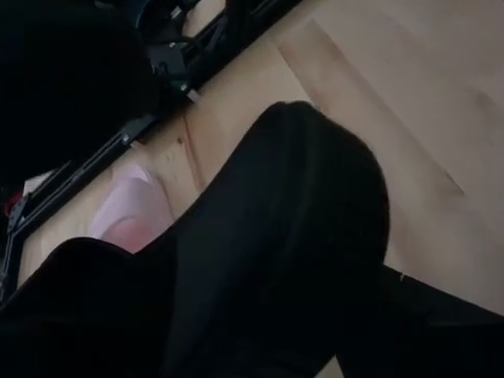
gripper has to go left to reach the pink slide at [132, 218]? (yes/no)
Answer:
yes
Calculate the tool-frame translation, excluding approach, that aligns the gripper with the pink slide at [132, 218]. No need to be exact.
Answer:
0.09 meters to the left / 0.08 meters down
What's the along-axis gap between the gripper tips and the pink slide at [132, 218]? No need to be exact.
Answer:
0.20 meters
